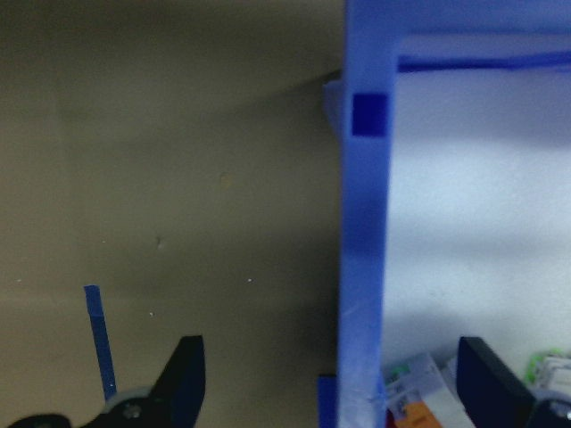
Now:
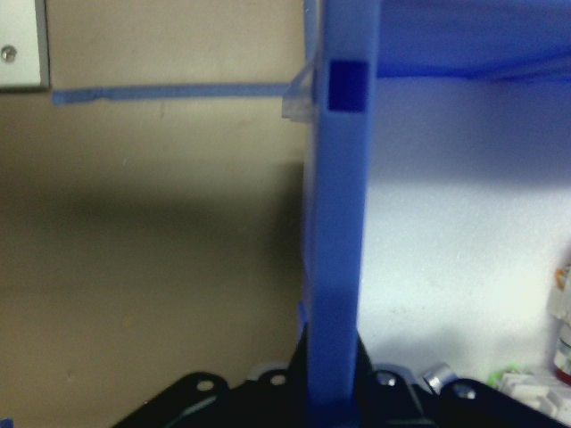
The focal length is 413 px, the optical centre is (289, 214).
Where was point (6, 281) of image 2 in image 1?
[88, 137]
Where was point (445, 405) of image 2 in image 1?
on the gripper
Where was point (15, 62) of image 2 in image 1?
out of view
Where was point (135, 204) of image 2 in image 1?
[244, 33]
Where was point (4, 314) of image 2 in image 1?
[90, 178]
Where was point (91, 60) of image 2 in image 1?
out of view
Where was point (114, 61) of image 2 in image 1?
out of view
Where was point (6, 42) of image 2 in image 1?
out of view
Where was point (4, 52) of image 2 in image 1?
out of view
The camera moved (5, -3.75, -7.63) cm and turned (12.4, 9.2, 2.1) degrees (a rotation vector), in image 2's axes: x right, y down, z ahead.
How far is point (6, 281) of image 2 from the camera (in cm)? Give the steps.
In image 1: (88, 137)
Lens distortion: small
With the camera's turn undone = (88, 137) rotated by (-12.4, -9.2, -2.1) degrees = (1, 234)
Parallax in y = 234 - 281 = -47 px
Pixels from centre = 234 - 214 = 20 px
Depth = (focal length × move down - pixels from centre × move ahead) / parallax = (413 × (-3.75) - 20 × (-7.63)) / (-47) = (-1548.75 - (-152.6)) / (-47) = -1396.15 / (-47) = 29.7 cm
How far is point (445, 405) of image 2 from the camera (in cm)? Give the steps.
In image 1: it moves with the camera, so can't triangulate
Depth ≈ 10.0 cm
